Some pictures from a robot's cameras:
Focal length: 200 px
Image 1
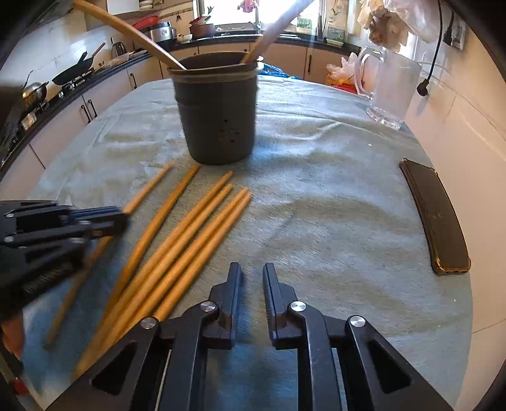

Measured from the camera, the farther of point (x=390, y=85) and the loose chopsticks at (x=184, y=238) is point (x=390, y=85).
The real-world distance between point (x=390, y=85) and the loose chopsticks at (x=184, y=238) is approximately 39.0 cm.
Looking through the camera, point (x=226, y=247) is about 14.0 cm away.
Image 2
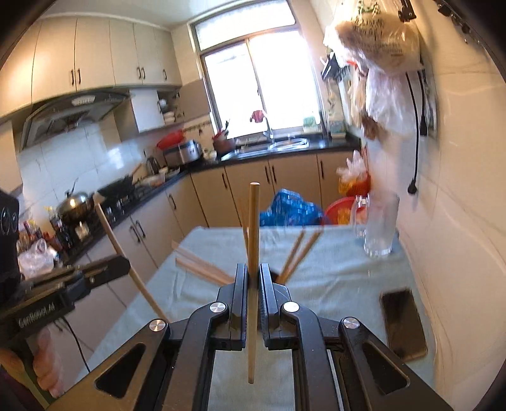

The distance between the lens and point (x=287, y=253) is 51.5 cm.
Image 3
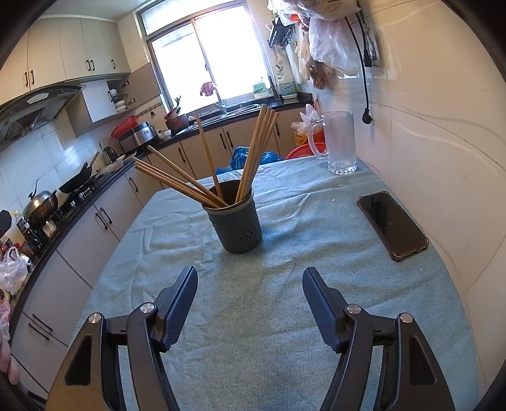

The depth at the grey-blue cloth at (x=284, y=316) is 22.3 cm.
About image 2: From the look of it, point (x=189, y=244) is 65.6 cm from the camera.
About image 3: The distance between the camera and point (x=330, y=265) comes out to 26.3 cm.
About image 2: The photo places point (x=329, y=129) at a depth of 152.8 cm.
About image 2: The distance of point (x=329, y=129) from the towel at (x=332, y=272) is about 154.7 cm.
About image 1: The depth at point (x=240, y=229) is 14.8 cm.
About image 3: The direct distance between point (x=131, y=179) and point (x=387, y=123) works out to 157.2 cm.
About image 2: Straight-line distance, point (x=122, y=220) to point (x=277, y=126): 165.8 cm.
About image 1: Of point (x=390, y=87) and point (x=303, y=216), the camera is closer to point (x=303, y=216).
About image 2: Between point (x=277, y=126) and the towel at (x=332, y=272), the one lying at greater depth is point (x=277, y=126).
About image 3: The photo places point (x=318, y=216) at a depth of 34.9 cm.
